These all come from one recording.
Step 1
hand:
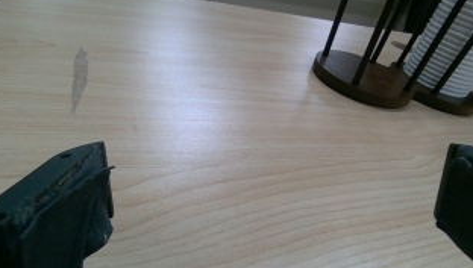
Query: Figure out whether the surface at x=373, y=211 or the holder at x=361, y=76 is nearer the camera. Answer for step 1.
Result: The surface at x=373, y=211 is in front.
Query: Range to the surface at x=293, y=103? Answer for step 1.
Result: It's 279 mm away.
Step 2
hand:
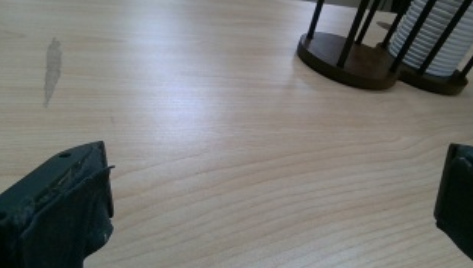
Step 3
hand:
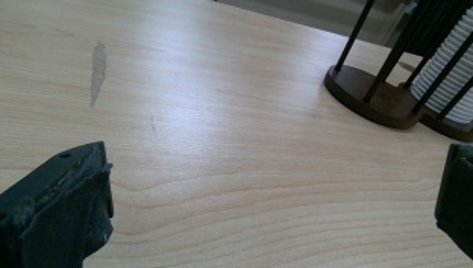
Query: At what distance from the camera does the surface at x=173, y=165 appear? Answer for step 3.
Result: That's 181 mm.
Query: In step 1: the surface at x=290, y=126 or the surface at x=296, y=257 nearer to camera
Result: the surface at x=296, y=257
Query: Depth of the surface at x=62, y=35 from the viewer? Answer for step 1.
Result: The depth is 280 mm.
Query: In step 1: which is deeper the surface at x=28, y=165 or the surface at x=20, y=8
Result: The surface at x=20, y=8 is further away.
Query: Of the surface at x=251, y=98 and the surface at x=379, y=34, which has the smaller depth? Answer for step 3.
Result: The surface at x=251, y=98 is in front.
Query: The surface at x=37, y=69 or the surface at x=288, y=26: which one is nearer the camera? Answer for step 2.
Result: The surface at x=37, y=69, I think.
